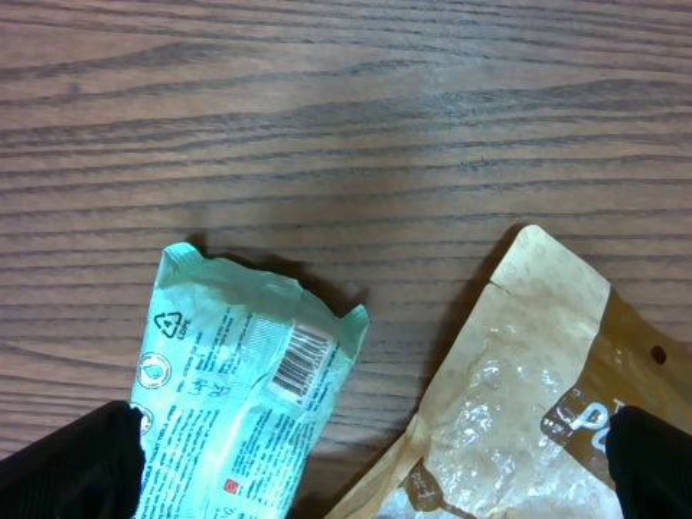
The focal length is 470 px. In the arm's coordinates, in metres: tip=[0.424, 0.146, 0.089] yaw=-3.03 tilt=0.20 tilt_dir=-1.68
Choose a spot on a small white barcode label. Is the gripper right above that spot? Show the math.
Small white barcode label: at (310, 343)
Spot straight below the gripper: (375, 291)
Error right in the image ≈ -0.024 m
Error up in the image ≈ -0.012 m
Image right, in the arm's axes = (cos(yaw), sin(yaw)) = (cos(-3.03), sin(-3.03)) = (-0.994, -0.111)
Image up, in the arm's axes = (-sin(yaw), cos(yaw)) = (0.111, -0.994)
Move = error right · image right + error up · image up = -0.024 · (-0.994, -0.111) + (-0.012) · (0.111, -0.994) = (0.023, 0.015) m
Goal = tip + move = (0.424, 0.146) + (0.023, 0.015) = (0.447, 0.161) m
Length of the move = √(0.023² + 0.015²) = 0.027 m
Lined up (within 0.02 m)? 0.027 ≥ 0.02, so no
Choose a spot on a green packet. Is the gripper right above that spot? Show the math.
Green packet: at (250, 348)
Spot straight below the gripper: (375, 291)
Error right in the image ≈ -0.046 m
Error up in the image ≈ -0.014 m
Image right, in the arm's axes = (cos(yaw), sin(yaw)) = (cos(-3.03), sin(-3.03)) = (-0.994, -0.111)
Image up, in the arm's axes = (-sin(yaw), cos(yaw)) = (0.111, -0.994)
Move = error right · image right + error up · image up = -0.046 · (-0.994, -0.111) + (-0.014) · (0.111, -0.994) = (0.044, 0.019) m
Goal = tip + move = (0.424, 0.146) + (0.044, 0.019) = (0.468, 0.165) m
Length of the move = √(0.044² + 0.019²) = 0.048 m
Lined up (within 0.02 m)? 0.048 ≥ 0.02, so no
